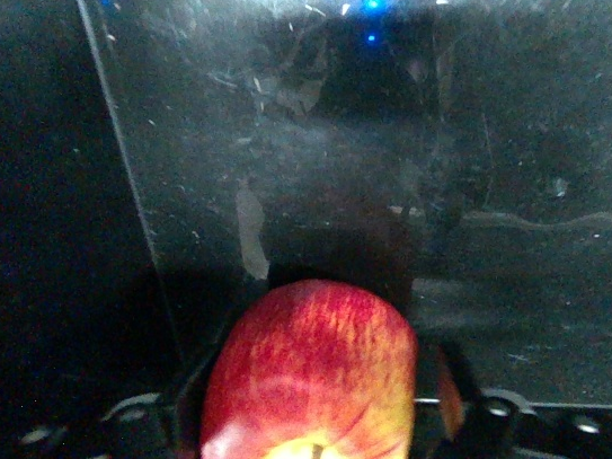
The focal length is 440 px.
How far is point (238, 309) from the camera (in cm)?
18.1
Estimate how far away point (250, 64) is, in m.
0.136
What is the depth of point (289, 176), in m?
0.154
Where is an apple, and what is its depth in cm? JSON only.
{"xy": [313, 374], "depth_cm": 12.2}
